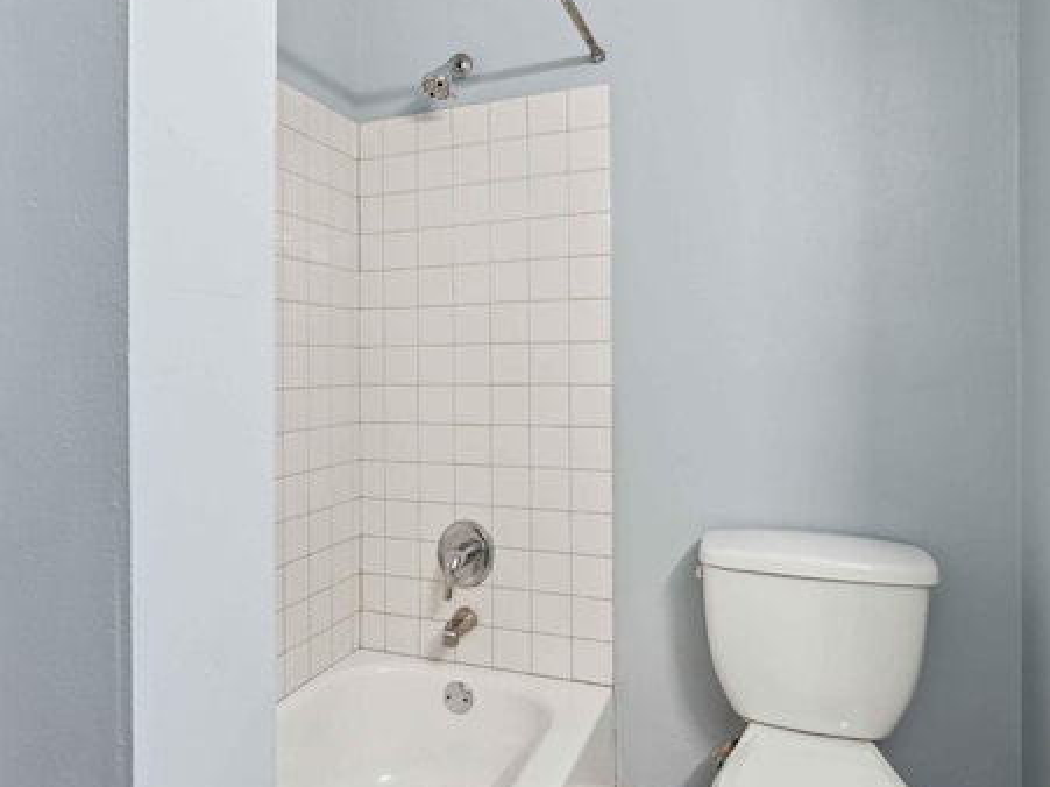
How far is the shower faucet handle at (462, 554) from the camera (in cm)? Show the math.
Opposite edges: (451, 523), (451, 599)
Physical size ≈ 20.1 cm
Apparent size = 599 − 523 = 76 px
Focal length ≈ 770 px
Distance = focal length × physical size ÷ apparent size = 770 × 20.1 ÷ 76 = 203.6 cm
